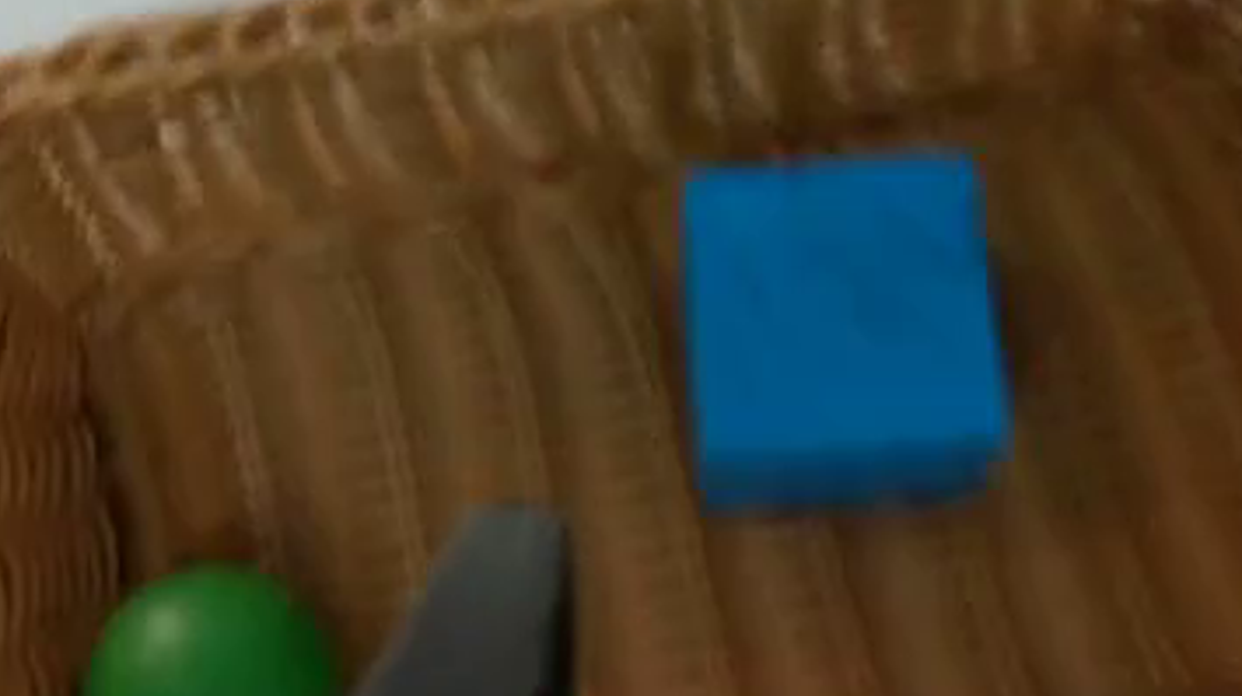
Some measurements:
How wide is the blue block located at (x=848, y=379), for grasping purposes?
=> 0.051 m
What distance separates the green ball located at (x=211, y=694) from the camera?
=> 0.352 m
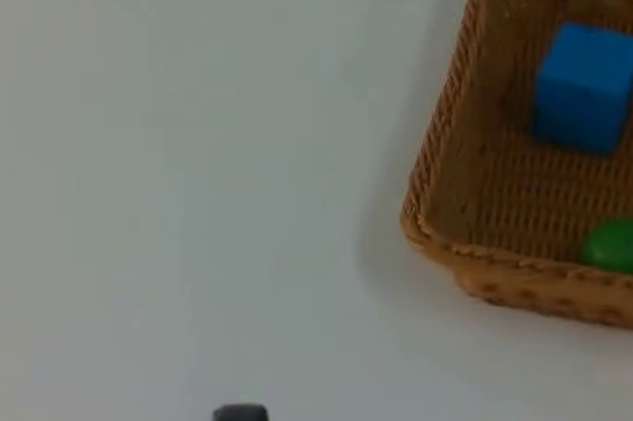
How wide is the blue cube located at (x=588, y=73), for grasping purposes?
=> 0.052 m
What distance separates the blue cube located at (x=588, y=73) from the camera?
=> 0.568 m
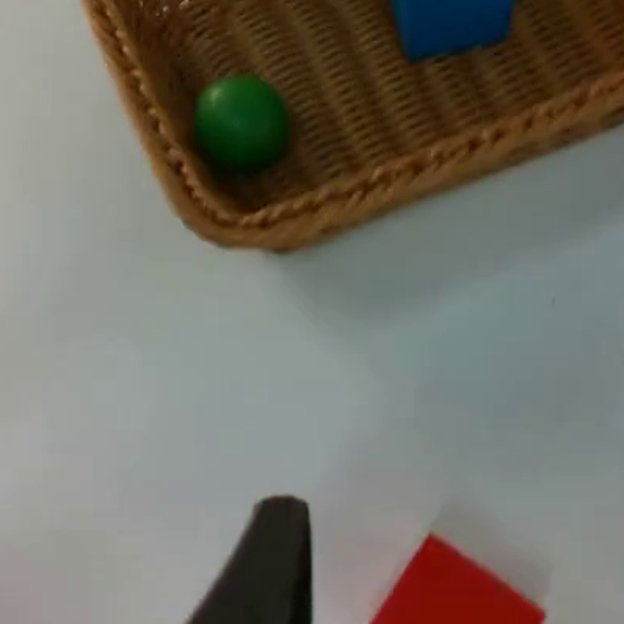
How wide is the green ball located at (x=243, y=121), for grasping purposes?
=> 0.041 m
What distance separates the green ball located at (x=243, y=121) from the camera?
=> 0.420 m
